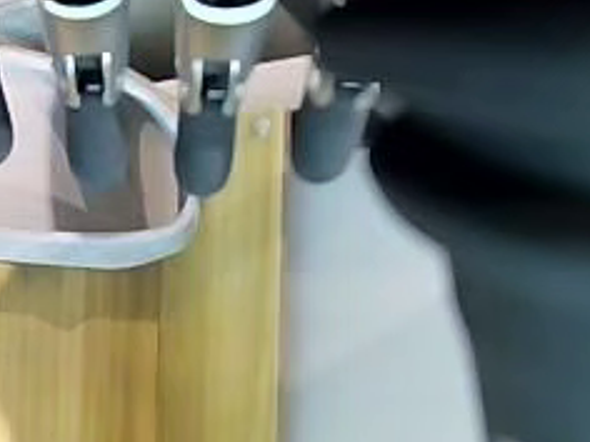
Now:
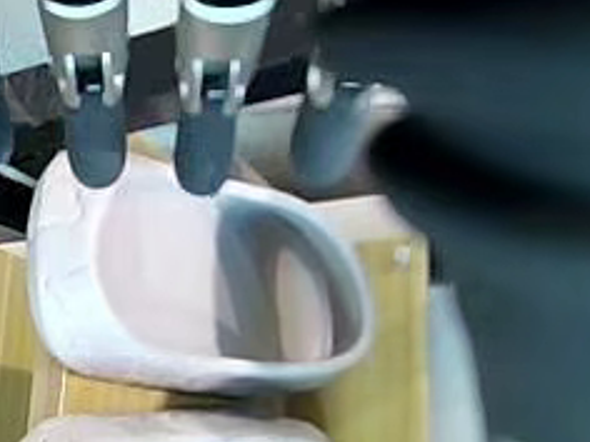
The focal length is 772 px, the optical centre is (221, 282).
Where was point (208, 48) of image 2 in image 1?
on the gripper
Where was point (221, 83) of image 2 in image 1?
on the gripper
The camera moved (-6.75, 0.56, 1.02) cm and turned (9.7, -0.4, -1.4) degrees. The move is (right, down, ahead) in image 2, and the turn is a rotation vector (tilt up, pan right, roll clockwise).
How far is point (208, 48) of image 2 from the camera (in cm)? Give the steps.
Match in image 1: it moves with the camera, so can't triangulate
Depth by eye ≈ 13.5 cm
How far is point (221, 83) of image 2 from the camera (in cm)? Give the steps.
Match in image 1: it moves with the camera, so can't triangulate
Depth by eye ≈ 14.7 cm
